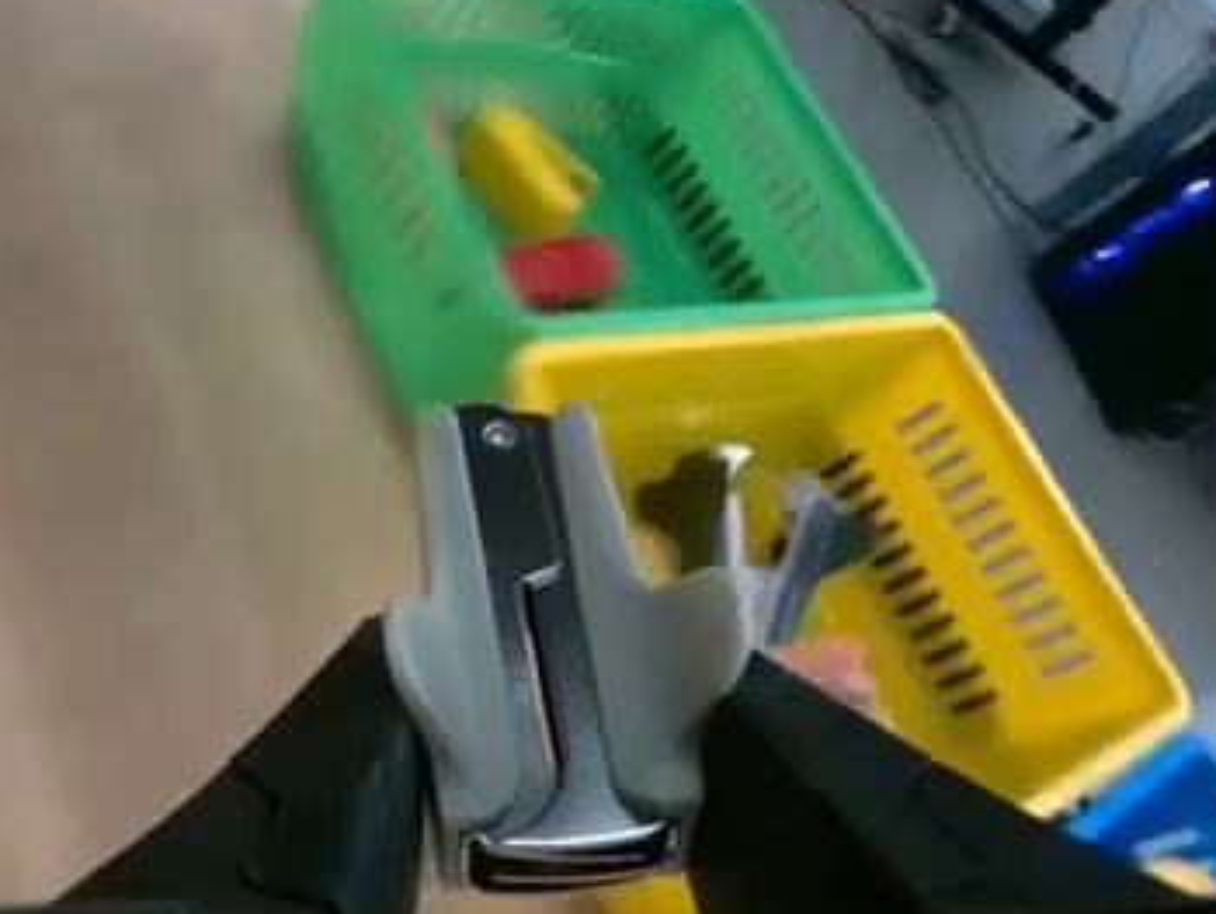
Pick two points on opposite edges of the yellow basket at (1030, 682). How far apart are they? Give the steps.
Physical span ≈ 13.7 cm
Edges: (693, 332), (1165, 732)
Span in pixels = sqrt((1165 - 693)^2 + (732 - 332)^2) = 619 px
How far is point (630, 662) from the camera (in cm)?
9.5
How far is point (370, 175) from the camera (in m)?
0.24
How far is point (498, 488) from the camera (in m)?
0.11
